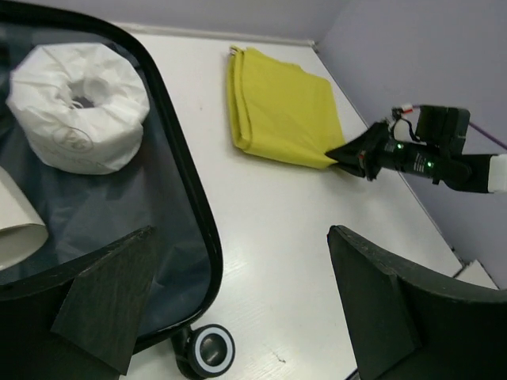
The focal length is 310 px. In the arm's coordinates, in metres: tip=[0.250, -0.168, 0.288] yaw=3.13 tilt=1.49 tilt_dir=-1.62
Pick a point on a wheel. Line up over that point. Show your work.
Wheel: pixel (211, 350)
Spot straight below the gripper: (163, 312)
Error right in the picture ≈ 0.065 m
Error up in the picture ≈ -0.023 m
Picture right, in the arm's axes = (cos(yaw), sin(yaw)) = (cos(3.13), sin(3.13)) = (-1.000, 0.012)
Picture up, in the arm's axes = (-sin(yaw), cos(yaw)) = (-0.012, -1.000)
Move = error right · picture right + error up · picture up = 0.065 · (-1.000, 0.012) + (-0.023) · (-0.012, -1.000) = (-0.065, 0.024) m
Goal = tip + move = (0.250, -0.168) + (-0.065, 0.024) = (0.185, -0.144) m
Length of the move = √((-0.065)² + 0.024²) = 0.069 m
Lined up before moving (within 0.02 m)? 0.069 ≥ 0.02, so no
